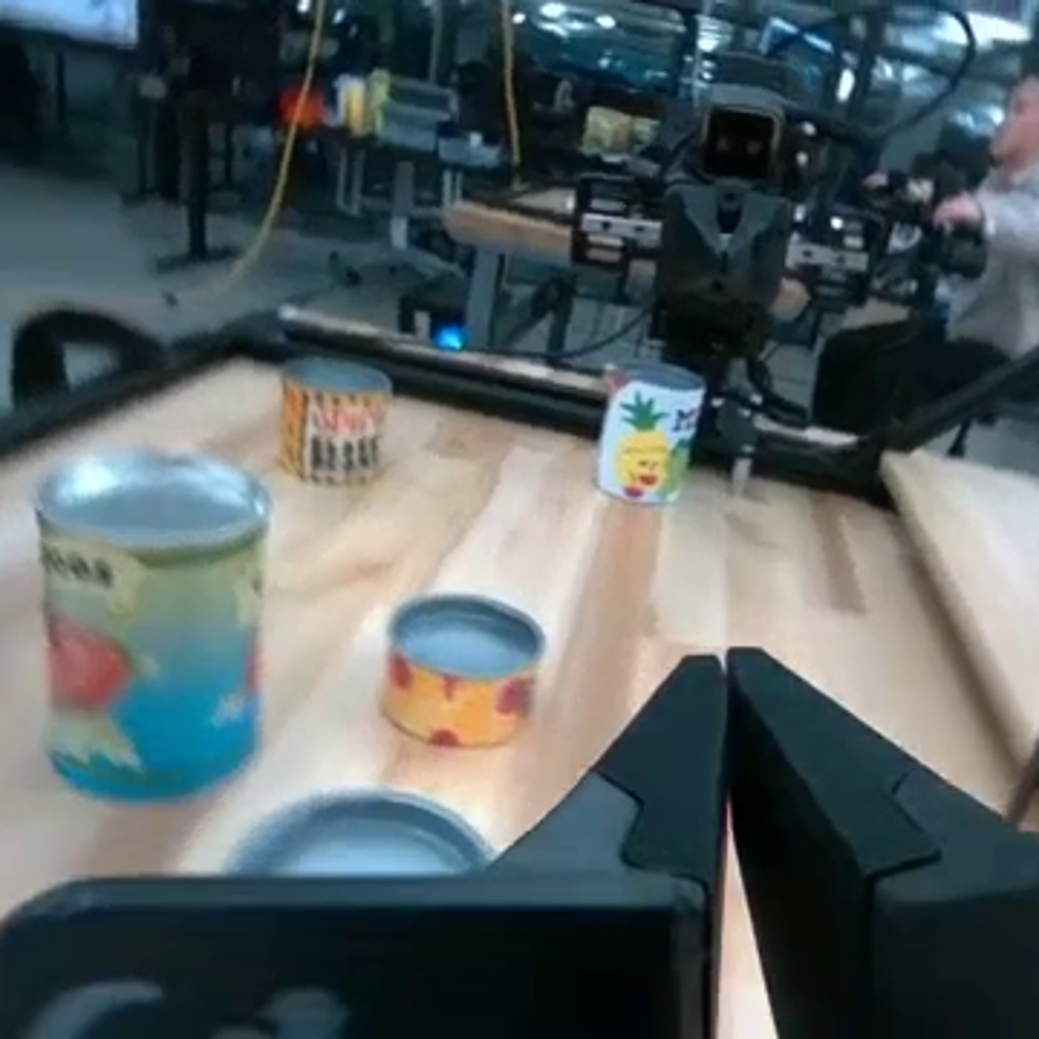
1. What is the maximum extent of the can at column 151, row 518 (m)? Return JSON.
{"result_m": 0.116}
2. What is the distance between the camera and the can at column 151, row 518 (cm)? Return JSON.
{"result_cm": 28.9}
